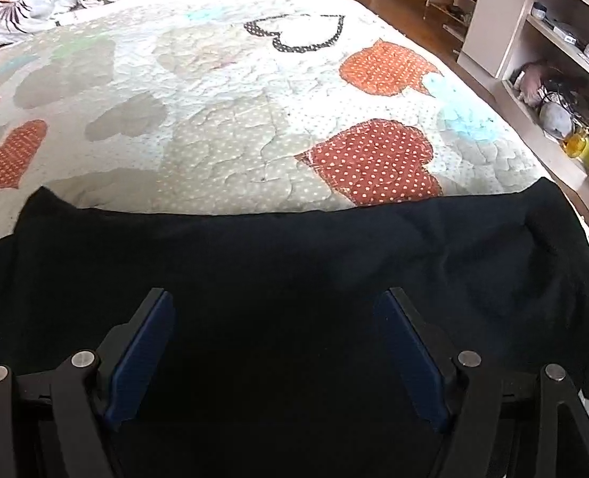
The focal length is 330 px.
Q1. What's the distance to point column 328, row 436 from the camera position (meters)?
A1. I'd estimate 0.111 meters.

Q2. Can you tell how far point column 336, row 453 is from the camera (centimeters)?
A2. Roughly 10.7 centimeters from the viewpoint.

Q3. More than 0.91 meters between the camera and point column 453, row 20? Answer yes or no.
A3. Yes.

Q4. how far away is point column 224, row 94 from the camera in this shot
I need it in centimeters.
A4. 23.2 centimeters.

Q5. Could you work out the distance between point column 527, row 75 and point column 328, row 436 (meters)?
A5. About 1.587 meters, straight-line.

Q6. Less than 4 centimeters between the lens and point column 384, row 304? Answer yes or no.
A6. No.

